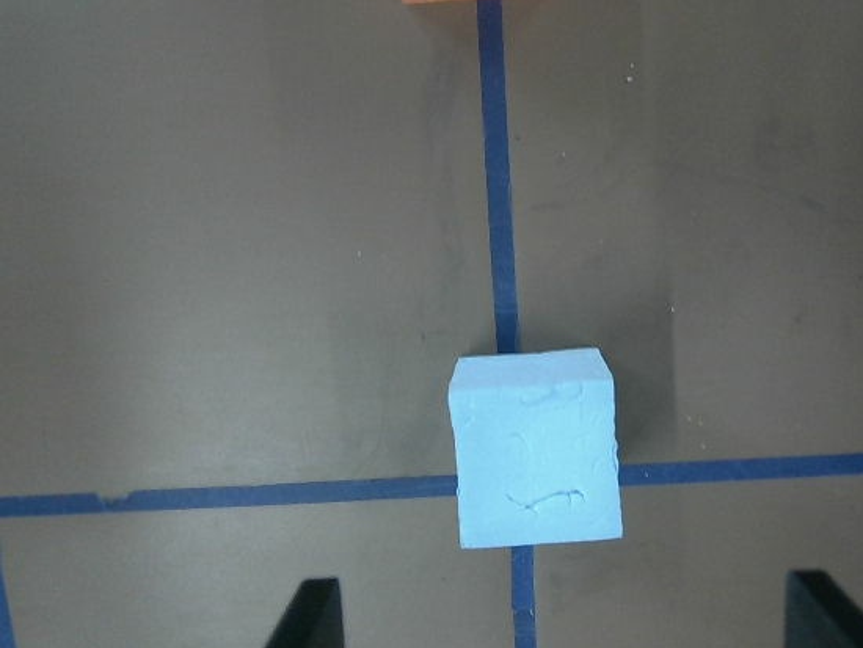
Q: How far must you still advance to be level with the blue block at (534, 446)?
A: 101 mm or so.
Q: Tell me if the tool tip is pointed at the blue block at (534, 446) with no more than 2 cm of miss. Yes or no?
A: yes
